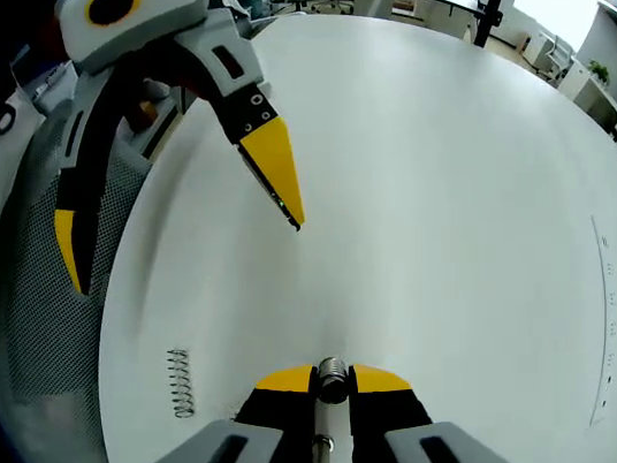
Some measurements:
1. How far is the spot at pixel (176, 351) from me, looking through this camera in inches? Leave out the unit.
5.9
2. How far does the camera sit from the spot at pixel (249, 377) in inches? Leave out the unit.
5.5
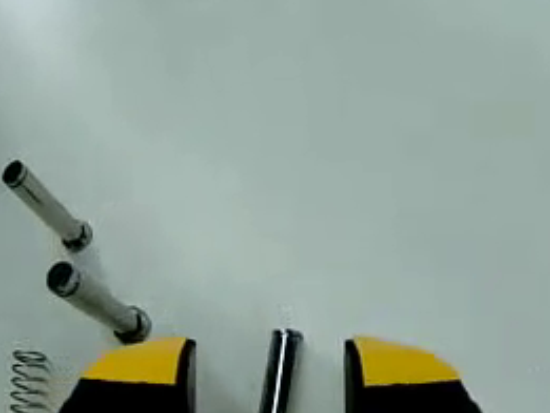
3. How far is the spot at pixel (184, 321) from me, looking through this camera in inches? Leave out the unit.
7.1
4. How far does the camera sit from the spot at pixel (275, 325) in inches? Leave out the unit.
6.9
